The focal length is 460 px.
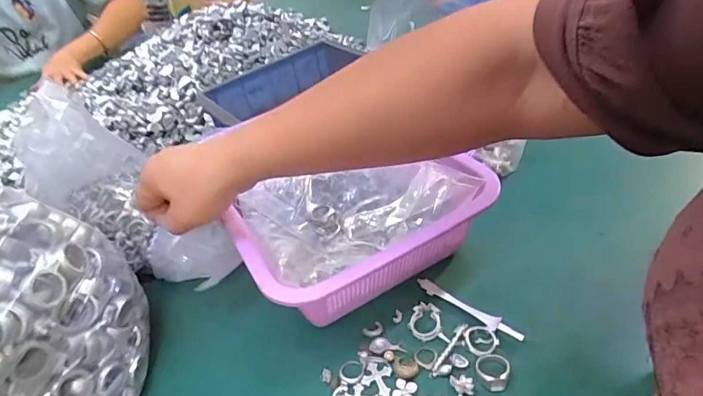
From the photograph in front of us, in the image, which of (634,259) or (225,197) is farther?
(634,259)

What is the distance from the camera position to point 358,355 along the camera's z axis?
369 millimetres

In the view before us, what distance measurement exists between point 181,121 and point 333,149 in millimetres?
455

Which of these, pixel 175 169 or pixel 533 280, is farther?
pixel 533 280

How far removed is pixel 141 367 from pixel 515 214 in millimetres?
377

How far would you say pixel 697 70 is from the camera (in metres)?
0.212

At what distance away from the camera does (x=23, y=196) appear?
0.329 meters

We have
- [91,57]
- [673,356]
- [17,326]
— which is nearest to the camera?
[673,356]

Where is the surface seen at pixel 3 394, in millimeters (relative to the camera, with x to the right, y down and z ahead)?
(-212, 120, 274)

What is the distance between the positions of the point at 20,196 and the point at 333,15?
112.5cm

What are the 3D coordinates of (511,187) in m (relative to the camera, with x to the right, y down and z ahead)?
(0.174, -0.012, 0.500)

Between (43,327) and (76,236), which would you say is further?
(76,236)

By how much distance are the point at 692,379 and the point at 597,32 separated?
172 millimetres

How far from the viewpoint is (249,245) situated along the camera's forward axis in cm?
38.3

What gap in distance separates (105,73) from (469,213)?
0.751 meters

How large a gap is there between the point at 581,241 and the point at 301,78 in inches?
19.66

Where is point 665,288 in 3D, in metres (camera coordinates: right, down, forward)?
(0.165, 0.048, 0.242)

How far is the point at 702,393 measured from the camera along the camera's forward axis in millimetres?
208

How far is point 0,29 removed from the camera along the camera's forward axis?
975 mm

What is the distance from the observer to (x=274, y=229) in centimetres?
45.3

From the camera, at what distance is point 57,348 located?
30.5cm

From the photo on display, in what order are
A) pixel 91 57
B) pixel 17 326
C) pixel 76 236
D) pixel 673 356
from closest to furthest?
pixel 673 356 < pixel 17 326 < pixel 76 236 < pixel 91 57

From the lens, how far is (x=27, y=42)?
1.001 m
